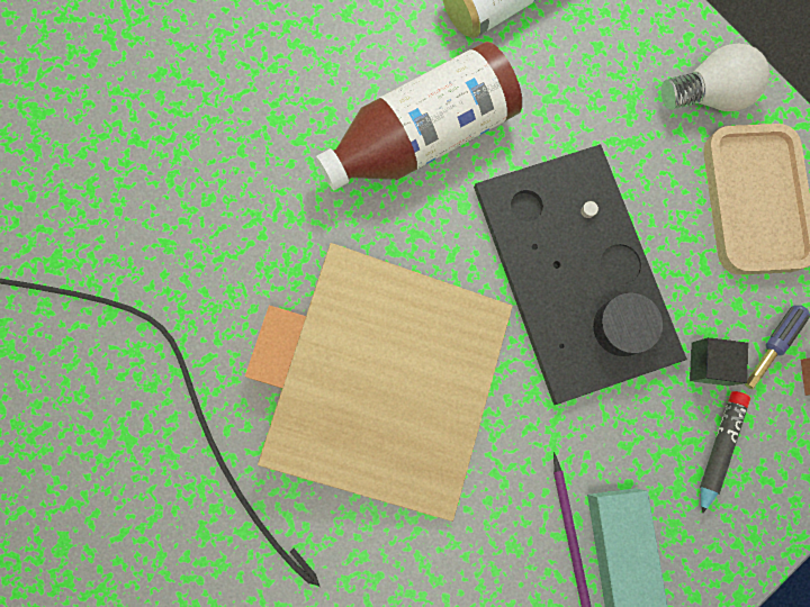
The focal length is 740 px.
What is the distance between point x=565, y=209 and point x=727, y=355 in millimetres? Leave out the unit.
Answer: 169
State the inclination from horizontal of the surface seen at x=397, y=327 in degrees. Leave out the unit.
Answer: 11
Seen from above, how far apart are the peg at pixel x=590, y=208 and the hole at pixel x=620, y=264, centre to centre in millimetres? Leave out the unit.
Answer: 51
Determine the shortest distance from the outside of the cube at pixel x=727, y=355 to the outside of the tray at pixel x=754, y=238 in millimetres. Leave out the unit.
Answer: 61
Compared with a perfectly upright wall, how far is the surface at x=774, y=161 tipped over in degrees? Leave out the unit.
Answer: 90
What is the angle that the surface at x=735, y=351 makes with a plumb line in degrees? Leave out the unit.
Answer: 90
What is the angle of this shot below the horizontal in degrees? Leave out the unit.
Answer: 80
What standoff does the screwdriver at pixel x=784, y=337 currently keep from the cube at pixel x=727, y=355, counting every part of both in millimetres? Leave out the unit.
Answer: 9
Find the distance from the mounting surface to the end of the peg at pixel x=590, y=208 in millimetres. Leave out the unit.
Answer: 8
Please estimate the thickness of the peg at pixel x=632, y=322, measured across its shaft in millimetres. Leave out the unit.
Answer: 47
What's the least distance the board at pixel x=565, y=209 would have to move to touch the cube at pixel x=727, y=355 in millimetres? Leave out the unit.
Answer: 6
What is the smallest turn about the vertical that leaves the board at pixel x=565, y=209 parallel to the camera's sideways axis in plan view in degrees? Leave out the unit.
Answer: 71
